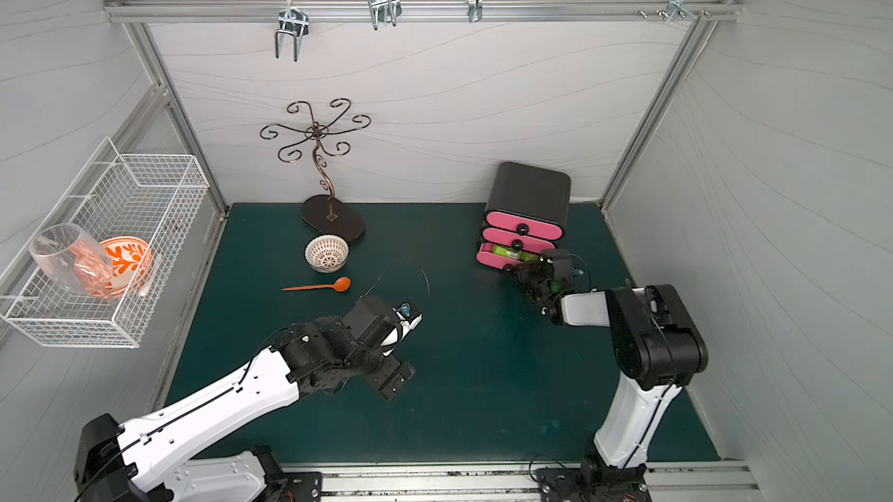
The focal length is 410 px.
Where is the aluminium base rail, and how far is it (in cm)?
(435, 491), 76.8 cm
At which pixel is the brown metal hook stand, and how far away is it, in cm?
(323, 215), 119.4 cm
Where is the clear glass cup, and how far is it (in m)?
(85, 269), 0.560 m
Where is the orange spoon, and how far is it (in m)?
(343, 284), 1.045 m
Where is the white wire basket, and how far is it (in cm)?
(94, 271), 56.1 cm
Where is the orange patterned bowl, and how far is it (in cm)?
(132, 259), 68.6 cm
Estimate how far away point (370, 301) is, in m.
0.57
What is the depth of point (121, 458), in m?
0.40
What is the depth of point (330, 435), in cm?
82.9
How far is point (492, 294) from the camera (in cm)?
107.1
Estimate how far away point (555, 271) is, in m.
0.82
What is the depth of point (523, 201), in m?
1.03
